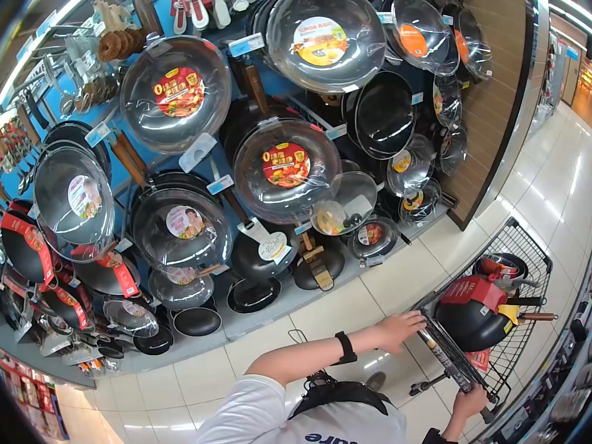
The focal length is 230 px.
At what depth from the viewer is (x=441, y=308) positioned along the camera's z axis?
76.5 centimetres

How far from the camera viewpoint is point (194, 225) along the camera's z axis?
32.34 inches

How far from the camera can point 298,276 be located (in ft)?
4.400

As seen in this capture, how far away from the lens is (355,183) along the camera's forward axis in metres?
0.933

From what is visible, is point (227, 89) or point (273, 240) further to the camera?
point (273, 240)

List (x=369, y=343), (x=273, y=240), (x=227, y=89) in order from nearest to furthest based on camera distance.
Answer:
(x=369, y=343) → (x=227, y=89) → (x=273, y=240)

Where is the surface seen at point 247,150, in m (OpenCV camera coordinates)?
(-0.160, -0.234, 0.711)

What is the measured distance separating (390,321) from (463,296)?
0.492 m

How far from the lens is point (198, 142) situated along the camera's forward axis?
1.863ft

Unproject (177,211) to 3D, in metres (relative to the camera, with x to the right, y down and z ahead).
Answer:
(-0.443, -0.035, 0.768)

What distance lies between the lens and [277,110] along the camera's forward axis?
0.860m

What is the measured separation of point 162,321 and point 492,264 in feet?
6.680

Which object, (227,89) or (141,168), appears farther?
(141,168)

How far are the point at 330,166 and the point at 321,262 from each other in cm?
80.7

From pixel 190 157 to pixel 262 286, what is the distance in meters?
0.948

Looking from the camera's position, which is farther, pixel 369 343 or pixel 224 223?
pixel 224 223

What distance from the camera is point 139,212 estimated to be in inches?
23.31

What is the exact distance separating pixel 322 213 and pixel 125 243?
2.873 ft

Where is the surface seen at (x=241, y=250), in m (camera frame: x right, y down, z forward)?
(-0.233, 0.120, 0.942)

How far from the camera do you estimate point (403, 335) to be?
46.6cm

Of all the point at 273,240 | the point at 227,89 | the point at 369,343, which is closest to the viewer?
the point at 369,343

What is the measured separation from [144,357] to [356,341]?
1823 millimetres

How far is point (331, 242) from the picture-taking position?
4.625 ft
